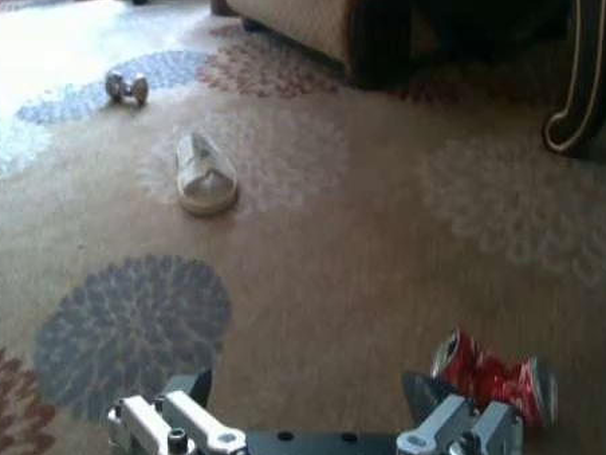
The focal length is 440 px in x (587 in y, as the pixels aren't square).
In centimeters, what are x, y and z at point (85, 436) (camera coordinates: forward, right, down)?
(42.1, -21.7, 15.6)

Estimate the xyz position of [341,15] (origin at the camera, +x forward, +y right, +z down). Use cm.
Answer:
(111.3, 9.5, -40.2)

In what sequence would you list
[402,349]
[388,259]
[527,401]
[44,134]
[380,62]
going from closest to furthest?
1. [527,401]
2. [402,349]
3. [388,259]
4. [44,134]
5. [380,62]

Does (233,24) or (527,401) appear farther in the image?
(233,24)

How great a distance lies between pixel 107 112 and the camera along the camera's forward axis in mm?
1087

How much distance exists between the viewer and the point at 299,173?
820 millimetres

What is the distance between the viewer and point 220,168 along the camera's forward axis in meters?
0.752

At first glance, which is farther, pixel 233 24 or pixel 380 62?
pixel 233 24

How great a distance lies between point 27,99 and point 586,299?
1.320 m

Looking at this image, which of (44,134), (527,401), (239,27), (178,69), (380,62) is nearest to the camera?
(527,401)

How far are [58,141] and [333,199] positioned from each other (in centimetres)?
64.9

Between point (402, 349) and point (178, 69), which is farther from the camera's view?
point (178, 69)

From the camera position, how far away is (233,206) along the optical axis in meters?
0.743

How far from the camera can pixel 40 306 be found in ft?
1.841

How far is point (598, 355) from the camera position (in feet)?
1.612

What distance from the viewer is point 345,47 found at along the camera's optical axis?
1.145m

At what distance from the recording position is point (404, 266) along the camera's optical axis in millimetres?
614

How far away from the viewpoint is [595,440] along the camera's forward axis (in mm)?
416

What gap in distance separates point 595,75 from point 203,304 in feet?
2.442

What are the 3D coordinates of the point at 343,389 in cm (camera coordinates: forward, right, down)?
(46.0, 4.2, 12.8)

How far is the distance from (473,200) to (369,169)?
19.0 centimetres

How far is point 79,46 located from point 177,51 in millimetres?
427

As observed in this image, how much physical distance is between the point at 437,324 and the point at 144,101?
2.959 feet
